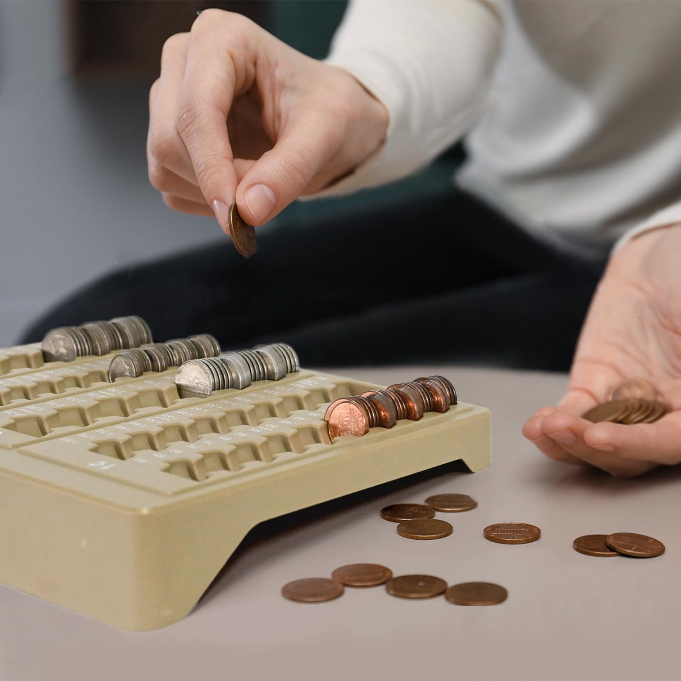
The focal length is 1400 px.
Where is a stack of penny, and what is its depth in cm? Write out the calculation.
Pixel: (390, 406)
Edges: (327, 422), (453, 388)
Size in pixels = √((453 - 327)² + (422 - 388)²) = 131 px
Real size ≈ 4.9 cm
Distance = focal length · real size / size in pixels = 1400 · 4.9 / 131 = 52.4 cm
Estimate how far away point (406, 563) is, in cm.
47.2
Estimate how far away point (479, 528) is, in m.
0.501
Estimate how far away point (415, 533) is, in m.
0.490
